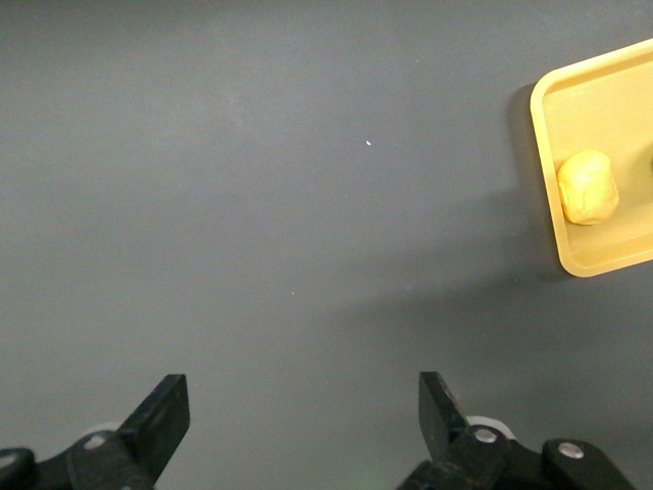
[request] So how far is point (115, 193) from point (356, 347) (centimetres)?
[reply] around 39.2 centimeters
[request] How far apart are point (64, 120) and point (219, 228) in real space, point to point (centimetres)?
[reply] around 24.1 centimeters
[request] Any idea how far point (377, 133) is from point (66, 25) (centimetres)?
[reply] around 40.8 centimeters
